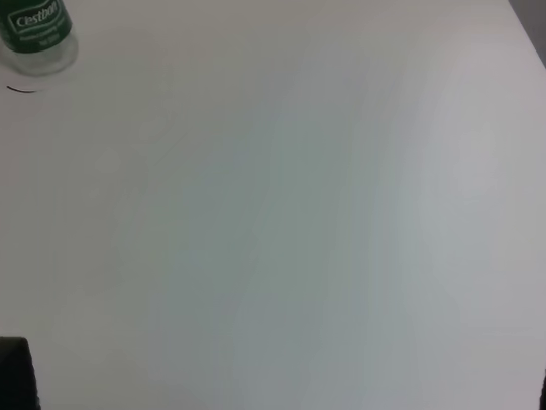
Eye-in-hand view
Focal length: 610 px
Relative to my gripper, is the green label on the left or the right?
Left.

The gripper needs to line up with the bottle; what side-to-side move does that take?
Left by 179 millimeters.

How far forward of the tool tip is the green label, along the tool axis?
Around 381 millimeters.

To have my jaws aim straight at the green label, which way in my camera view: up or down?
Up.

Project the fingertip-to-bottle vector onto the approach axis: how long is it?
Around 398 millimeters.

